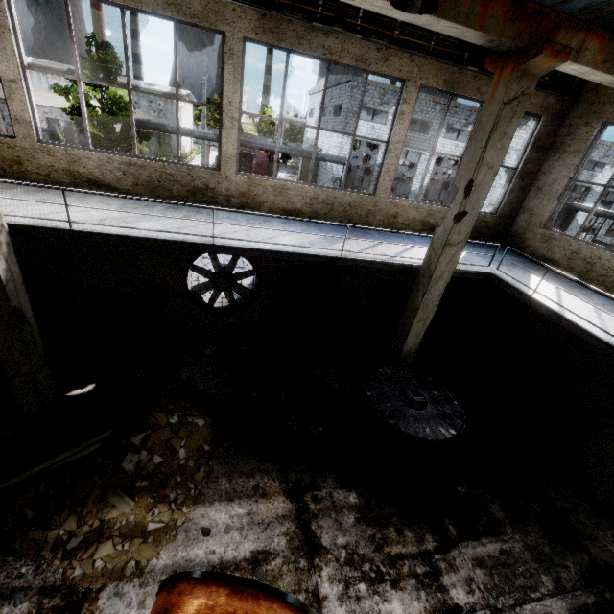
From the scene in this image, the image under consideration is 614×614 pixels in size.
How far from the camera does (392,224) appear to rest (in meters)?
8.91

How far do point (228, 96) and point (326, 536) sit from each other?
9.02m

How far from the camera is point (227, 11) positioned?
236 inches

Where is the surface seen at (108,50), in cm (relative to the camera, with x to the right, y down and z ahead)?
(-1166, -1510, 1806)

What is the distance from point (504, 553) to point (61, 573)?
7.45 metres

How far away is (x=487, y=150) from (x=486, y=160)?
0.17 m

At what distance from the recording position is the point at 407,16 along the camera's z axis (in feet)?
14.3

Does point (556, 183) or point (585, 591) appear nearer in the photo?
point (585, 591)

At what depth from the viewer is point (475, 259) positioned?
26.5 feet

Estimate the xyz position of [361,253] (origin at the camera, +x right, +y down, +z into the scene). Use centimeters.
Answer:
(120, -118, 681)

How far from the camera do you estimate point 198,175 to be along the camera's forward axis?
24.1 ft

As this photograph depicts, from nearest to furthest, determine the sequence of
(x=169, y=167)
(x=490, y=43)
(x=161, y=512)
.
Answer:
(x=490, y=43) → (x=161, y=512) → (x=169, y=167)

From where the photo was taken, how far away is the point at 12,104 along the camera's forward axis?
6.11 meters

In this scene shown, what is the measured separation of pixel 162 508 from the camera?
5.41 metres

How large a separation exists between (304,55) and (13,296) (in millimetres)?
7312

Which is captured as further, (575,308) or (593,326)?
(575,308)

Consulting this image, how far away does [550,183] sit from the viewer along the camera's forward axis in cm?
859

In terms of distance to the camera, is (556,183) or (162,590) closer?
(162,590)

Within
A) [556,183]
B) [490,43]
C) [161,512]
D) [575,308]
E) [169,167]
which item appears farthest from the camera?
[556,183]

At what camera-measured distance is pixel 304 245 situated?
21.8 feet

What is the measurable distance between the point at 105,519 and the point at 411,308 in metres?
6.97

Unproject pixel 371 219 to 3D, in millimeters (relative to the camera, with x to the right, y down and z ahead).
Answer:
(1841, -2495, 8727)

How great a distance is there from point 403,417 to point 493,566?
301cm
